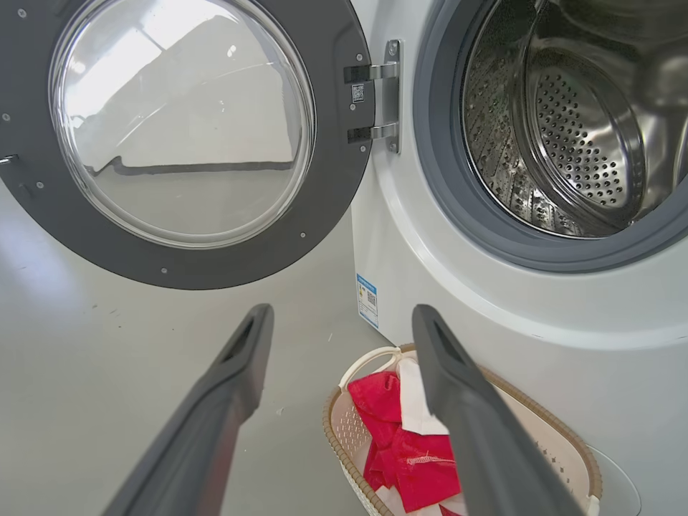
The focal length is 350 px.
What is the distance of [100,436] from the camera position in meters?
0.588

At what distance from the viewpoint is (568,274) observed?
0.375 meters

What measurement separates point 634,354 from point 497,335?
152mm

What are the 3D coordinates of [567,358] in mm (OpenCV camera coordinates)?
(244, 110, 380)

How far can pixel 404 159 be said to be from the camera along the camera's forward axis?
521 mm

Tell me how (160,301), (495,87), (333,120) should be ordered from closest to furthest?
1. (333,120)
2. (495,87)
3. (160,301)

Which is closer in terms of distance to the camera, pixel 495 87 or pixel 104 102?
pixel 104 102

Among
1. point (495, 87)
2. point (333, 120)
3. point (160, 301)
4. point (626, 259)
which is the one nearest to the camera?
point (626, 259)

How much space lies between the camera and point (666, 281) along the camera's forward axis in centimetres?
29.9

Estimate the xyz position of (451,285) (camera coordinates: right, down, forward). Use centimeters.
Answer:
(15.1, 4.0, 50.5)

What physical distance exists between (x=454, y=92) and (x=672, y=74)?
13.65 inches

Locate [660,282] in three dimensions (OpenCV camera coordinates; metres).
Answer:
(0.272, 0.021, 0.303)

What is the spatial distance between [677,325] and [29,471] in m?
0.908

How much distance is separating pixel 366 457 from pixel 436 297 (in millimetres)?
260

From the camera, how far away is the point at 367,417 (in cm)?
48.4

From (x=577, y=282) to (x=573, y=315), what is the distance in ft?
0.125

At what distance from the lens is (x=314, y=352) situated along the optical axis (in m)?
0.736

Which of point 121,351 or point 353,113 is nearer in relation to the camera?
point 353,113

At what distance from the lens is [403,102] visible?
492 mm

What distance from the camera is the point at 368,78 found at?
1.543 ft

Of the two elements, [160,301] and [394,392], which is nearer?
[394,392]

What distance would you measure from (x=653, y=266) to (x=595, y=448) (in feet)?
0.740

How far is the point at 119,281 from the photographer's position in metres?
1.043
